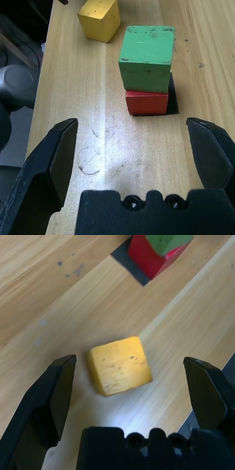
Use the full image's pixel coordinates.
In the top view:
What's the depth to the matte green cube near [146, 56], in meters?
0.146m.
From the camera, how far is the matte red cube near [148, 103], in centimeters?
18.9cm.
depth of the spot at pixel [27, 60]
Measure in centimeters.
134.4cm.
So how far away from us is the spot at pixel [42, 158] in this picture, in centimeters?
8.3cm.
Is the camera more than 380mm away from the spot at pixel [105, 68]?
No.
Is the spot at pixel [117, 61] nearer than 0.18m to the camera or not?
No.
